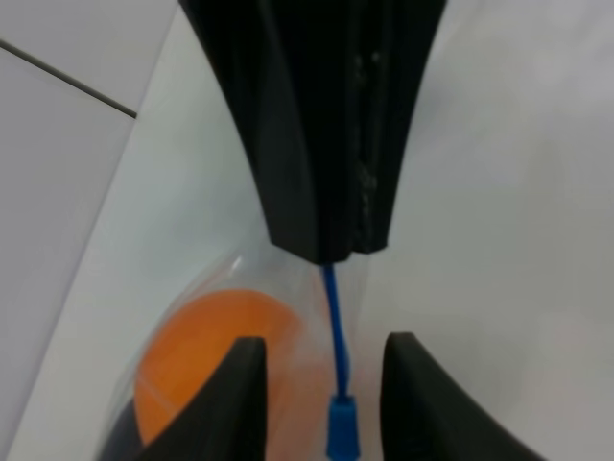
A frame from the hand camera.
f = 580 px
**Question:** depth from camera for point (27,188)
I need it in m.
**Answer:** The depth is 0.436 m.

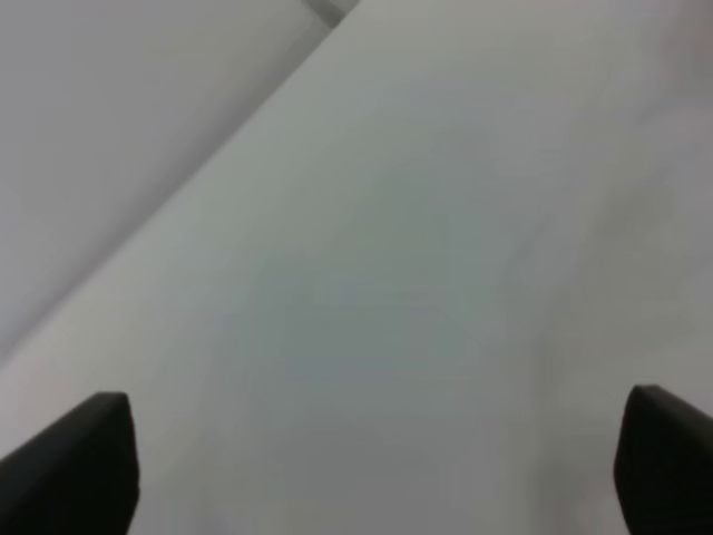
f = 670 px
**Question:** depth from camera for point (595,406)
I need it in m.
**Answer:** The depth is 0.195 m.

